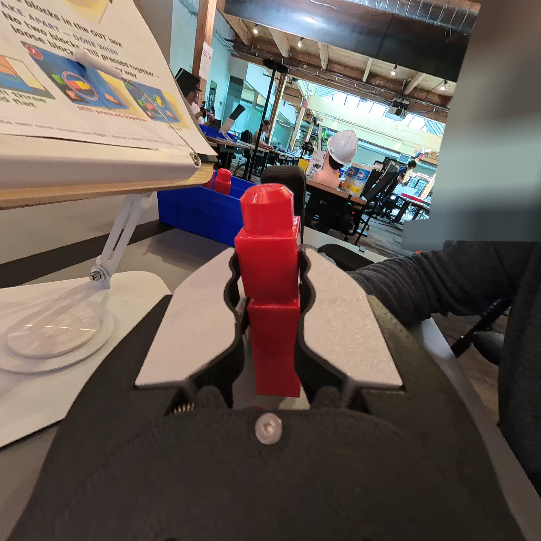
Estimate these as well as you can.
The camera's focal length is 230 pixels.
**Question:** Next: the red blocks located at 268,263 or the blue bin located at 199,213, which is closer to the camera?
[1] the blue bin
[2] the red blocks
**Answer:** 2

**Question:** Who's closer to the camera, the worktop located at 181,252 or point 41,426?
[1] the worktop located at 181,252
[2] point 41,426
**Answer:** 2

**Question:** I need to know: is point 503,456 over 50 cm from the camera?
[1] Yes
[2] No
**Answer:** 2

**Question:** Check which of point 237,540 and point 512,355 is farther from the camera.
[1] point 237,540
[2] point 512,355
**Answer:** 2

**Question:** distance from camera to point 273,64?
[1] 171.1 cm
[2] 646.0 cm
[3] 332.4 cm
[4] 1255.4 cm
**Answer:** 3

